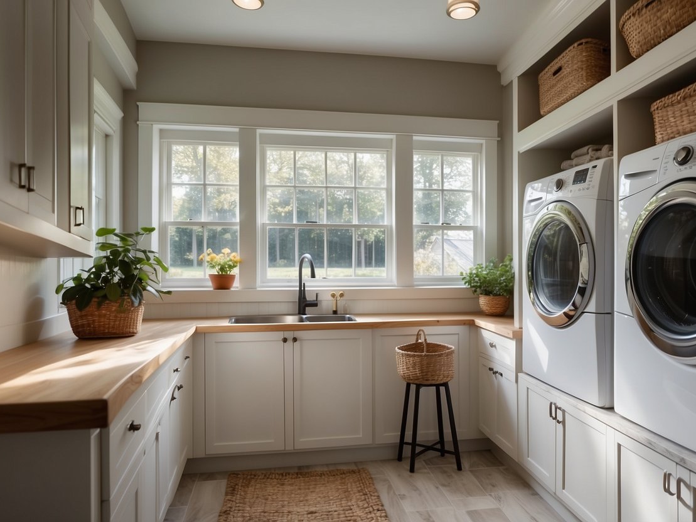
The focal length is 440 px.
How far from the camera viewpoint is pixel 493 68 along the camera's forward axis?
3.38m

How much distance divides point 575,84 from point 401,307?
1.75 meters

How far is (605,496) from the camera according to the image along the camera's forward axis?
1.75 m

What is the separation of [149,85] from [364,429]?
8.66ft

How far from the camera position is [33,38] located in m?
1.30

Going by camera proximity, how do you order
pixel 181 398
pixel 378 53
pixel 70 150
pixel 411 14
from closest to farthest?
1. pixel 70 150
2. pixel 181 398
3. pixel 411 14
4. pixel 378 53

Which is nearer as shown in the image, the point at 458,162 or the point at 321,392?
the point at 321,392

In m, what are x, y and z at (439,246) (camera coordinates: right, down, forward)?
(0.70, -0.11, 3.44)

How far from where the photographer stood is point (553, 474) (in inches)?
83.0

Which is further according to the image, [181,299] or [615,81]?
[181,299]

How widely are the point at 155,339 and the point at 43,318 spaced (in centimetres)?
52

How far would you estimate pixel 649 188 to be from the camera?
61.0 inches

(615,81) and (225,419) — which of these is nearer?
(615,81)

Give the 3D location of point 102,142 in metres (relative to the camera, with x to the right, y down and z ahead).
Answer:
(-1.51, -0.73, 2.71)

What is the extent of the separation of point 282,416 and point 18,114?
199 cm

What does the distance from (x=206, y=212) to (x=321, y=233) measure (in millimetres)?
823

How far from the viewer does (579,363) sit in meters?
1.93

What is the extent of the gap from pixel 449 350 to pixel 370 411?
0.63m

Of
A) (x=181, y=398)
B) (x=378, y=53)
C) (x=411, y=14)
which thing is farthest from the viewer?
(x=378, y=53)

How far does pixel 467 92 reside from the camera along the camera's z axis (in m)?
3.36

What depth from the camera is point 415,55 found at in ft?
10.6

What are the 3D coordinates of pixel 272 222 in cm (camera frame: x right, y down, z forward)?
(-55, -28, 321)

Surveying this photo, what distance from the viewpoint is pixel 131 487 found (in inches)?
52.4
